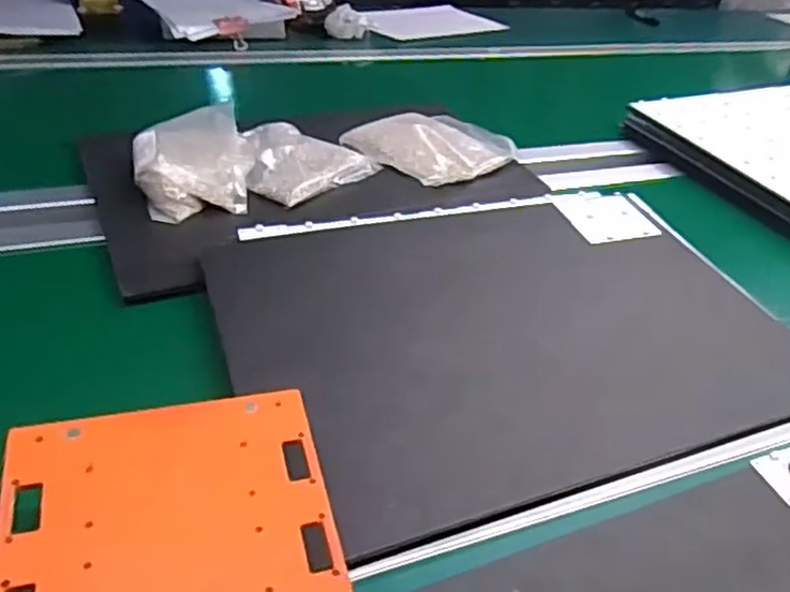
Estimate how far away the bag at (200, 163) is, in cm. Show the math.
Edge pixels: (132, 160), (255, 160)
Real span ~ 13.3 cm
Apparent span = 255 - 132 = 123 px
Focal length ~ 720 px
Depth = focal length * real span / apparent span = 720 * 13.3 / 123 = 77.9 cm
